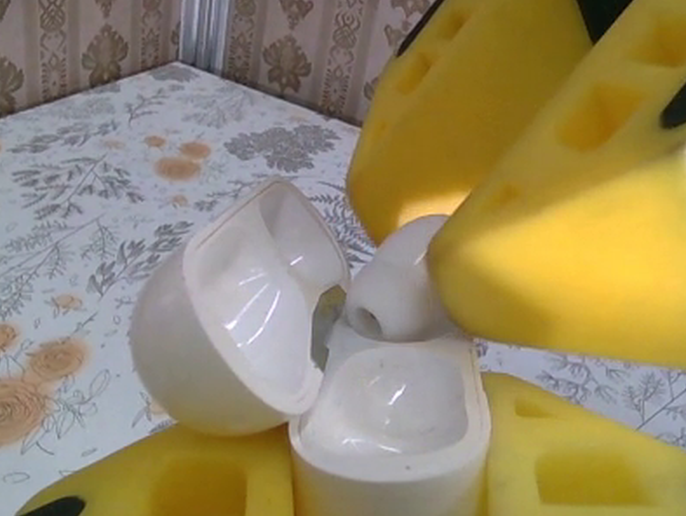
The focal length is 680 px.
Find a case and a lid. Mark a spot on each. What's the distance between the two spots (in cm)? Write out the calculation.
Case: pixel (383, 431), depth ≈ 7.0 cm
Lid: pixel (237, 307), depth ≈ 7.1 cm
Offset in the image plane ≈ 2.0 cm
Depth offset = 7.1 − 7.0 = 0.1 cm
Total distance = √(offset in the image plane² + depth offset²) = √(2.0² + 0.1²) = 2.0 cm
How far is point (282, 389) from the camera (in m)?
0.068
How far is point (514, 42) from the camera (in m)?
0.126
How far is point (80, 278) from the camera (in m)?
0.448
